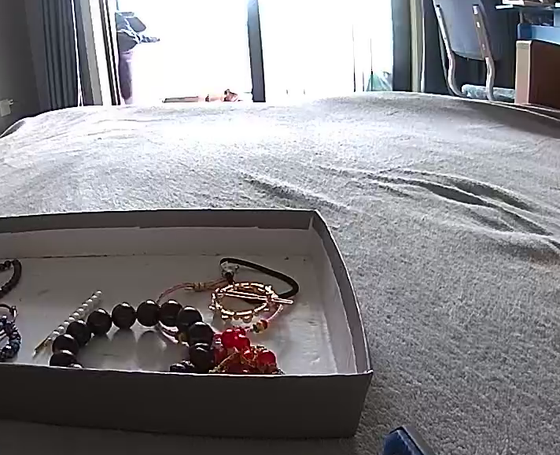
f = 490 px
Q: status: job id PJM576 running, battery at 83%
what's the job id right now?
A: the job id is PJM576.
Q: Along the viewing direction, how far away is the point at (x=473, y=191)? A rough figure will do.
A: 53 centimeters
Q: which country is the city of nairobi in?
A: nairobi is in kenya.
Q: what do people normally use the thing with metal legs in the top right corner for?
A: sitting on
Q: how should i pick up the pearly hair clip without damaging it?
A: gently, without bending it
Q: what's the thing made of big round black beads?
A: it looks like a beaded bracelet.
